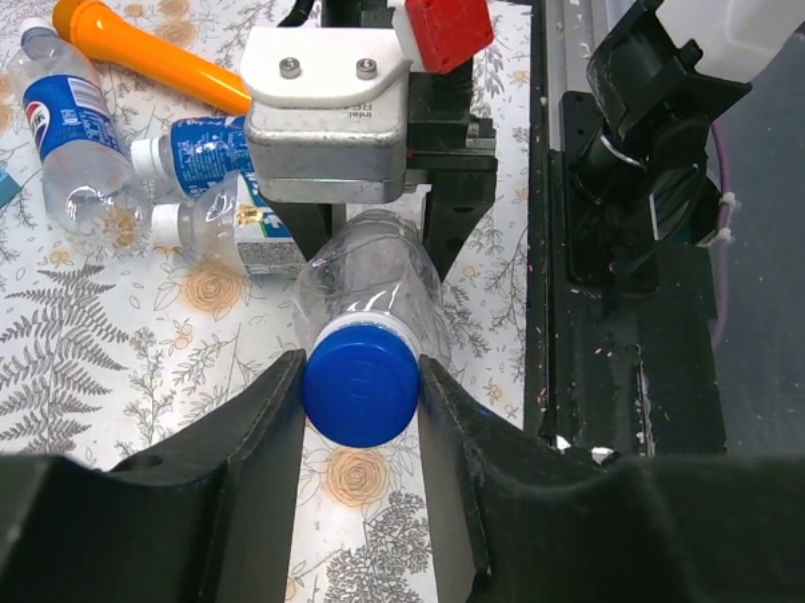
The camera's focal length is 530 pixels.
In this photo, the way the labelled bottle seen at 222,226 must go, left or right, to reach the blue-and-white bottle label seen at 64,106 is left.
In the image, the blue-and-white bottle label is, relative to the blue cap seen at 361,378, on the left.
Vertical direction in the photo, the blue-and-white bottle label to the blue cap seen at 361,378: down.
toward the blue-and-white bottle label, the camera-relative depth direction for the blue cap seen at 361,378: farther
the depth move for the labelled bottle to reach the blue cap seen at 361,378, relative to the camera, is closer
